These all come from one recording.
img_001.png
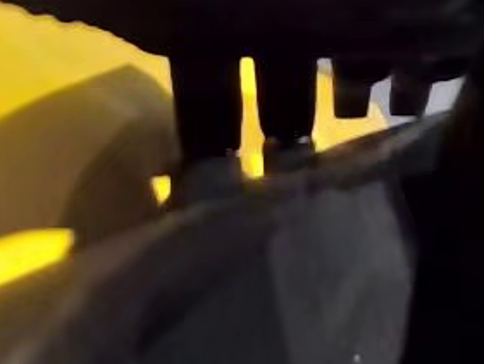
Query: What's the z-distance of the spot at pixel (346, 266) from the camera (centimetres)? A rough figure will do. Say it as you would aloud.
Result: nine centimetres
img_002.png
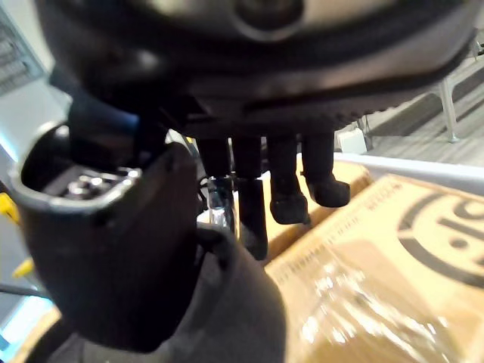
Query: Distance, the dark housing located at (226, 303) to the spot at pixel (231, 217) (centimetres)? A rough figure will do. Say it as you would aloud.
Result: five centimetres
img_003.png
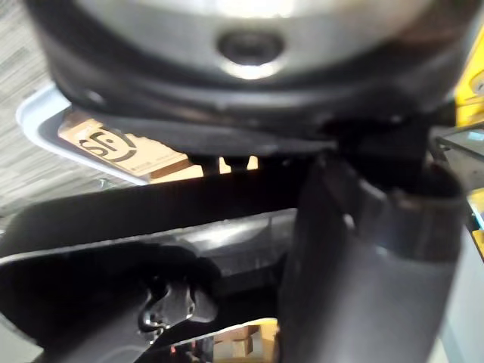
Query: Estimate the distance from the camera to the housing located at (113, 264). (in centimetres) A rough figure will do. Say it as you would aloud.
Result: fourteen centimetres
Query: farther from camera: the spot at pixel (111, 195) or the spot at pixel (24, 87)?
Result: the spot at pixel (24, 87)
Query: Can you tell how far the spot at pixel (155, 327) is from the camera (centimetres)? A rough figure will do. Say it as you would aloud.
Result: thirteen centimetres
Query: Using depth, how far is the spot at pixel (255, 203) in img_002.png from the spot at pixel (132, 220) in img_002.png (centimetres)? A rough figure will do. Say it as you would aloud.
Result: eight centimetres
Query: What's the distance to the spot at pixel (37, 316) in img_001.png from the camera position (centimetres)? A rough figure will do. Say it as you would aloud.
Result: seven centimetres
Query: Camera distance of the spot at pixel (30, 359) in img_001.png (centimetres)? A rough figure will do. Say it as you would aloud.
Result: seven centimetres
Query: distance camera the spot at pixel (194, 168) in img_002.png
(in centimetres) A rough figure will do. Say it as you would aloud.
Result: seven centimetres
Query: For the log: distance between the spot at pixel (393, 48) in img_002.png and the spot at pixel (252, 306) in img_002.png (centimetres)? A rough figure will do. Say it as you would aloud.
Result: seven centimetres
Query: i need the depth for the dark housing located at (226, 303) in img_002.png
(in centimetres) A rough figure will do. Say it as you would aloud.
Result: six centimetres
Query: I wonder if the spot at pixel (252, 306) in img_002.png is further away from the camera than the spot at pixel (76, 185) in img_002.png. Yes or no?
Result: yes
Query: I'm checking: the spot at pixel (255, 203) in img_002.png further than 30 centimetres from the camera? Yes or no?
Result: no
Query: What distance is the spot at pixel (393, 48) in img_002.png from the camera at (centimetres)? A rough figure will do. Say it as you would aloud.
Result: five centimetres
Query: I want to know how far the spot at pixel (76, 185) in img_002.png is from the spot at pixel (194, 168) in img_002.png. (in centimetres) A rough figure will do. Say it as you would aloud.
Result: three centimetres
